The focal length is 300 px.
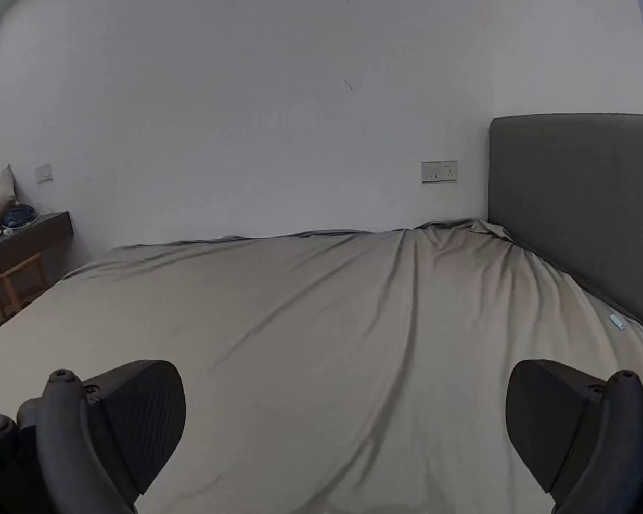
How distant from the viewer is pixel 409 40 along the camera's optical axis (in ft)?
3.24

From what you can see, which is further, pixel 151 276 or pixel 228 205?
pixel 228 205

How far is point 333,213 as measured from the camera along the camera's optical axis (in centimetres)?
130.8

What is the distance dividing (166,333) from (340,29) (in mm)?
1268

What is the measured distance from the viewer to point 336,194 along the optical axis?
1272mm

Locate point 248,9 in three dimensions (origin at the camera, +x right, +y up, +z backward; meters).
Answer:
(-0.341, 1.047, -0.945)

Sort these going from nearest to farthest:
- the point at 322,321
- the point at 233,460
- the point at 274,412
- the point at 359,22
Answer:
the point at 233,460 < the point at 274,412 < the point at 322,321 < the point at 359,22

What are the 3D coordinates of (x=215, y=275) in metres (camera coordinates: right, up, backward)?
(-0.372, -0.070, -0.999)

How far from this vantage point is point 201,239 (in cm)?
137.0

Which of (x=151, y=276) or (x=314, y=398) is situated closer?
(x=314, y=398)

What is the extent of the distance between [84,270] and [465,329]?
4.949ft

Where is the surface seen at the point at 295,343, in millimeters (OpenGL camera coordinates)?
(-58, -192, -639)

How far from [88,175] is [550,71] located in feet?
7.41

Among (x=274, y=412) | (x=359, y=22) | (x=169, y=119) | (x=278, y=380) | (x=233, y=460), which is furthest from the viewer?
(x=169, y=119)

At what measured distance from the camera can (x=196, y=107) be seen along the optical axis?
112.5cm

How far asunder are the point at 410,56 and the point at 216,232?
3.904 feet

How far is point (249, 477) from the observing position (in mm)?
349

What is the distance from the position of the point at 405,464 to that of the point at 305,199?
1.10 metres

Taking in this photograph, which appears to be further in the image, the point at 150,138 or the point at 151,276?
the point at 150,138

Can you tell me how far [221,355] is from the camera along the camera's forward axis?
2.017ft

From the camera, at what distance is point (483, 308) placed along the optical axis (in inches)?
26.05

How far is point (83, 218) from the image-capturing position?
4.390 feet

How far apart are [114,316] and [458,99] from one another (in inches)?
60.93
